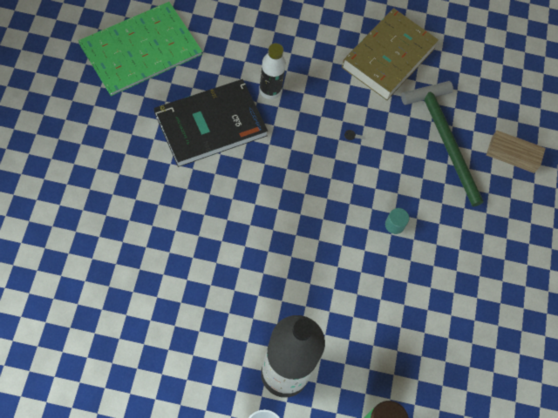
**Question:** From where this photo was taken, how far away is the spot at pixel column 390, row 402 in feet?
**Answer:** about 4.7 feet

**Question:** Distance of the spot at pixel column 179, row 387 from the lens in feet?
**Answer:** about 5.0 feet

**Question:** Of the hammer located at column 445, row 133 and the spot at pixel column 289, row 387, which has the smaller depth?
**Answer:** the spot at pixel column 289, row 387

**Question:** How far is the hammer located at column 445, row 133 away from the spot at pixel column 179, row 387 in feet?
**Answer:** about 2.5 feet

